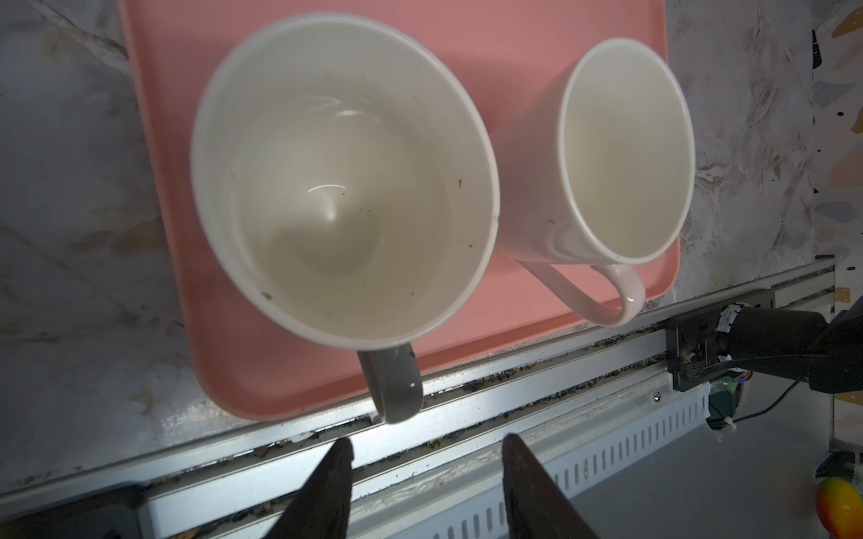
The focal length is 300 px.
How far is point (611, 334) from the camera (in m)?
0.274
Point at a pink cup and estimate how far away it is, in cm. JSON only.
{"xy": [625, 149], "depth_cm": 15.3}
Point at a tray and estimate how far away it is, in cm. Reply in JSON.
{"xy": [490, 28], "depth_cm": 21.0}
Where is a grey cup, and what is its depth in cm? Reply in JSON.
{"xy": [345, 182], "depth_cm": 15.1}
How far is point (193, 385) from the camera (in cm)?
15.2
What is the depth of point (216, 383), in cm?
14.9
